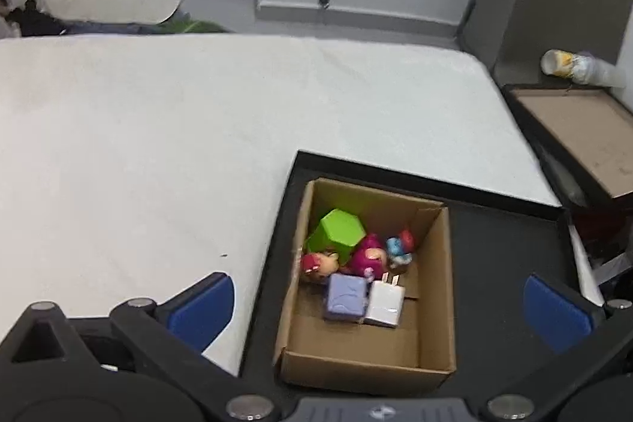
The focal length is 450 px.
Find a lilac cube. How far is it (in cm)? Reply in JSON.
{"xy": [346, 297], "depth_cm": 45.0}
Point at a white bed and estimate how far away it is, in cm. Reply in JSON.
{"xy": [86, 153], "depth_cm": 54.1}
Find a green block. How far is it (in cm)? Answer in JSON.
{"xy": [337, 228], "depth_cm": 49.0}
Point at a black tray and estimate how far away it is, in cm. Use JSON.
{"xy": [506, 249], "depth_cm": 61.1}
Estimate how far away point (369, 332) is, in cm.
46.5
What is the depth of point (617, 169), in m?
0.859
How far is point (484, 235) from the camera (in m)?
0.619
